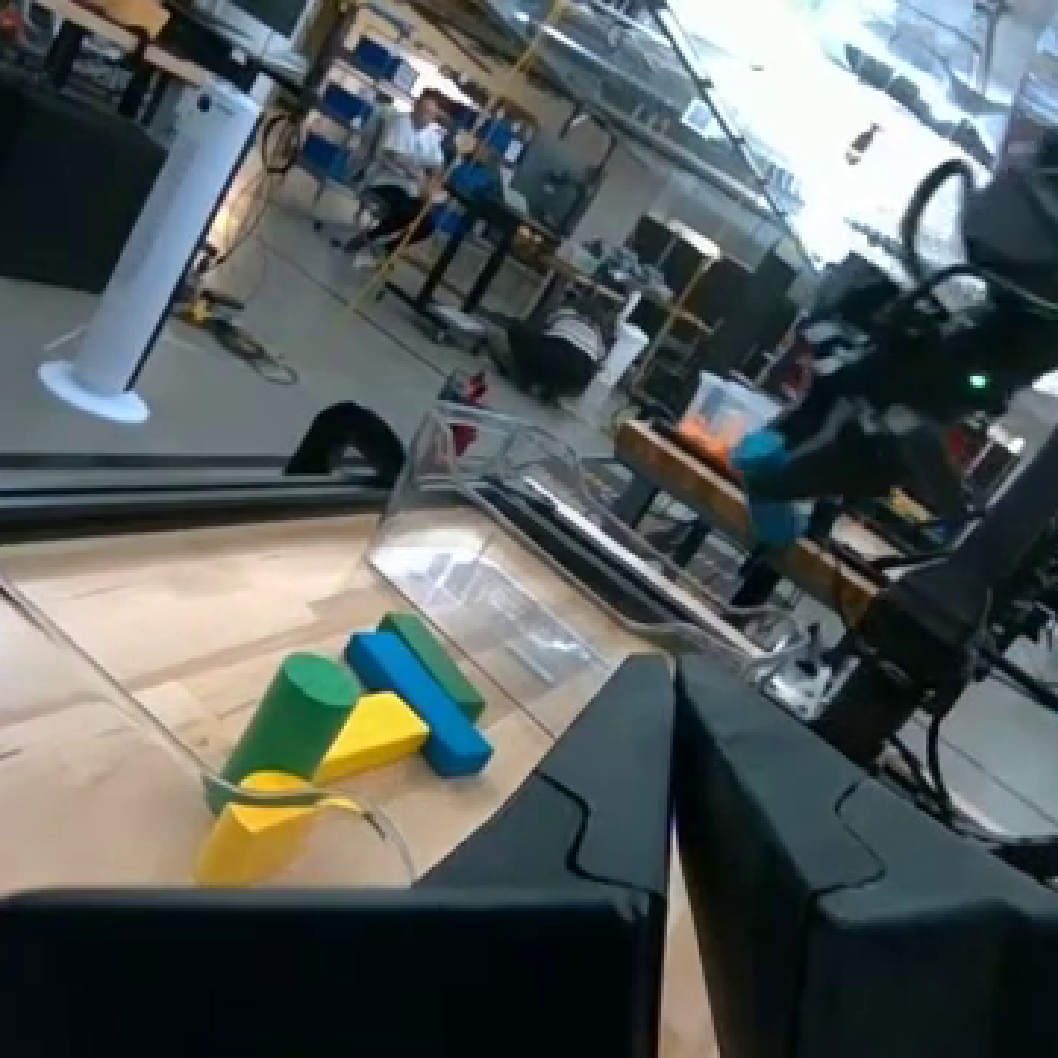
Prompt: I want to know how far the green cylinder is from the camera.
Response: about 322mm

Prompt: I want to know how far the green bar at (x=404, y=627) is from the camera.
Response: about 507mm

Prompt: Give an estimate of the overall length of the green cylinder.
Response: about 44mm

